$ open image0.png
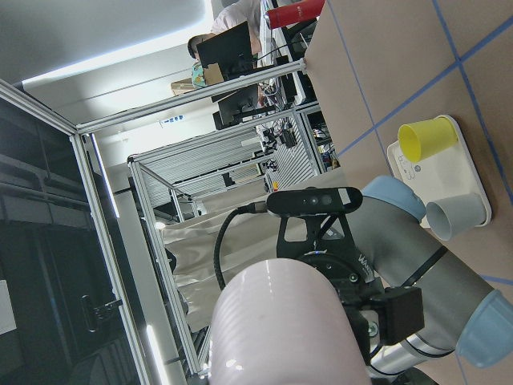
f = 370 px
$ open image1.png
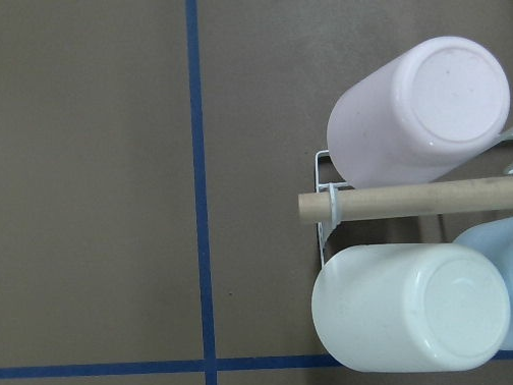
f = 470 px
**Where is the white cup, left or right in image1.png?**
right

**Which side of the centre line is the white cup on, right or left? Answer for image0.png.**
right

